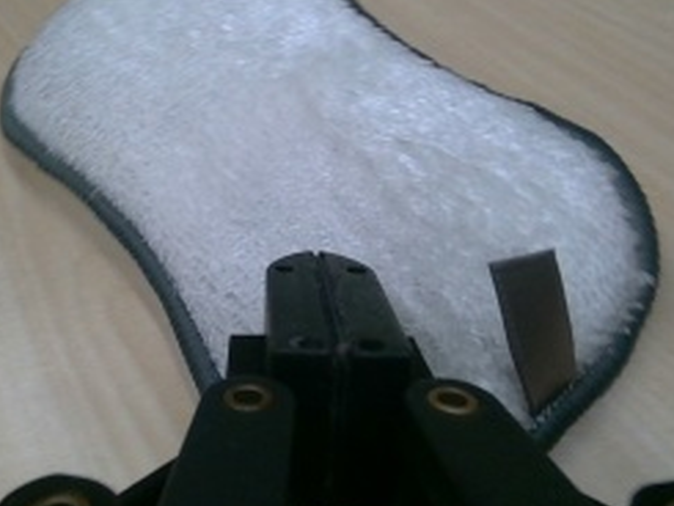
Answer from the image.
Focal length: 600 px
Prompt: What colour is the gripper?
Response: The gripper is black.

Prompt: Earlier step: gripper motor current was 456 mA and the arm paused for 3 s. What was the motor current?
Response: The gripper motor current was 456 mA.

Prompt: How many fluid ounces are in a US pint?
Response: There are 16 US fluid ounces in a US pint.

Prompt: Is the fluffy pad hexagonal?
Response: No, the fluffy pad has a curved shape with a narrower middle.

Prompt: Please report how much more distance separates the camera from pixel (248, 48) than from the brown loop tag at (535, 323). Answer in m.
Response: about 0.064 m

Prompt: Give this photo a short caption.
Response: Gripper above a fluffy pad

